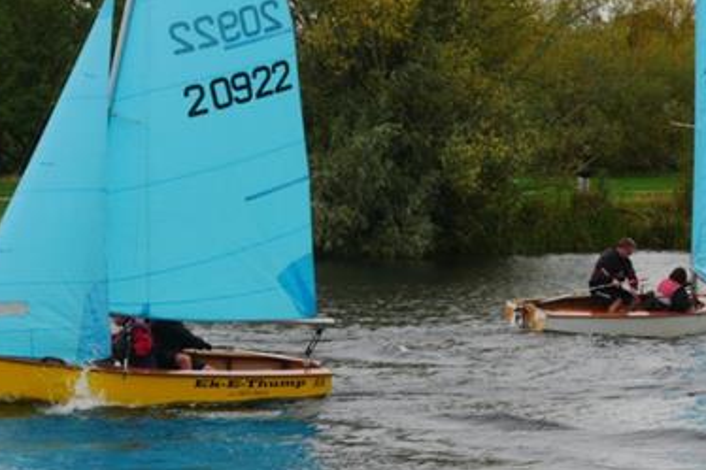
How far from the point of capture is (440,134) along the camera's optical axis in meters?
58.1

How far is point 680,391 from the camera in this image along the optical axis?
31145 millimetres

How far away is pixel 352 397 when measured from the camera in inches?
1168

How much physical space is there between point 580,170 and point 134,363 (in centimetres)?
4064

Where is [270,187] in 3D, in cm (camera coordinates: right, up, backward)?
(-126, 72, -2791)

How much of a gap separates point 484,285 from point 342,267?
7.03 m

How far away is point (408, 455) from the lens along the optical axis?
82.5ft

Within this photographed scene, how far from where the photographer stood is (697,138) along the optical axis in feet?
139

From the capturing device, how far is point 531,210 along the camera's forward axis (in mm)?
63068

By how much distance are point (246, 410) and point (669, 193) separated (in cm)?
4441

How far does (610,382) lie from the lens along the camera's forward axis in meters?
32.1

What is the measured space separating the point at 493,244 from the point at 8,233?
36.2 m

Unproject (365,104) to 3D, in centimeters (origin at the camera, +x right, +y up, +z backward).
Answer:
(38, 414, -5819)

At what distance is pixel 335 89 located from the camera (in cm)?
5920

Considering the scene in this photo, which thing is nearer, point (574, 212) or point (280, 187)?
point (280, 187)

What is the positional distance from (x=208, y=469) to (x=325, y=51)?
35.3m

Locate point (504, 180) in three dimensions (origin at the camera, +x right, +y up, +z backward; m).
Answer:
(4.92, 1.77, -59.66)

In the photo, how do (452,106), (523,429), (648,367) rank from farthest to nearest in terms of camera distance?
1. (452,106)
2. (648,367)
3. (523,429)

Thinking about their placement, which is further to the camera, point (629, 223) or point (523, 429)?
point (629, 223)

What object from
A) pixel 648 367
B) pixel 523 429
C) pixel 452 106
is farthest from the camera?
pixel 452 106

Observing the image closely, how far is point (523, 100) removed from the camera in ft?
201

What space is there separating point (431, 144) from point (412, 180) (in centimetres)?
129

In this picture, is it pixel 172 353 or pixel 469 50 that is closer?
pixel 172 353
